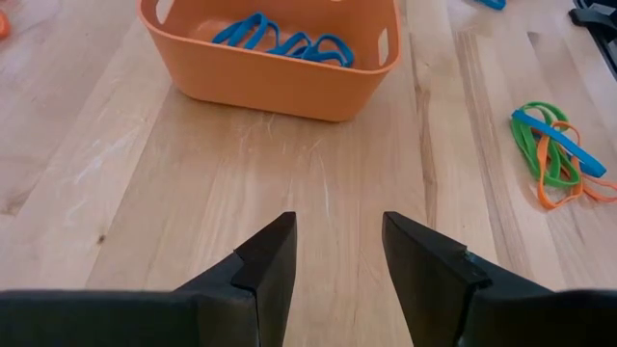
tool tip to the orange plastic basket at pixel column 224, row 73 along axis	4in
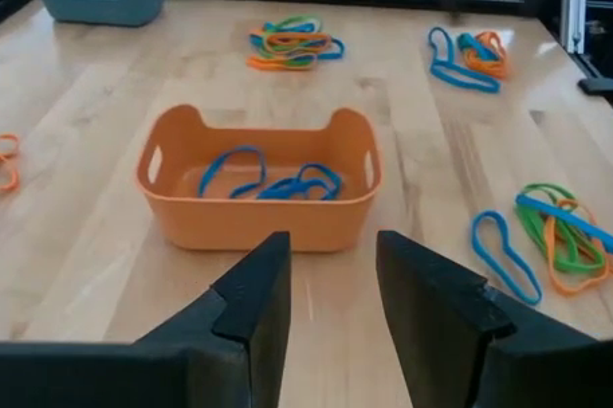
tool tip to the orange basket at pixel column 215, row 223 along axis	6in
